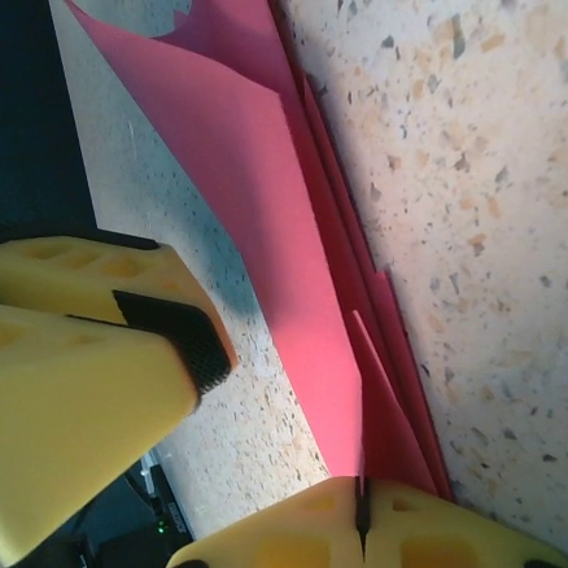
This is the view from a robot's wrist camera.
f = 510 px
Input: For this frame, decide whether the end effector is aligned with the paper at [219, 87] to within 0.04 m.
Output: no
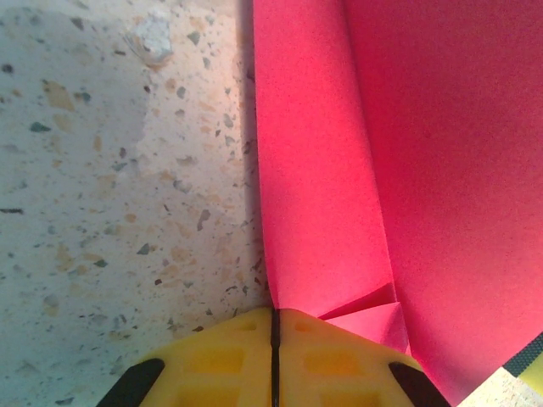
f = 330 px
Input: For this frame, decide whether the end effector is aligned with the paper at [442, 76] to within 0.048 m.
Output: no
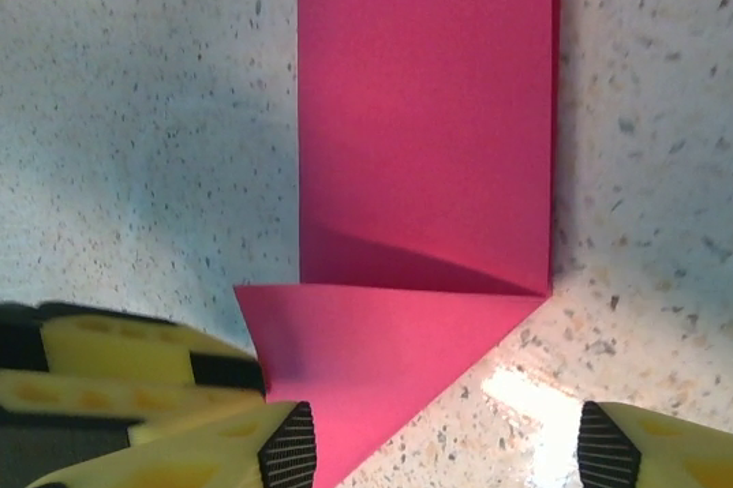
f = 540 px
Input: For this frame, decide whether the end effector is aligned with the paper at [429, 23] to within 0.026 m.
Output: no
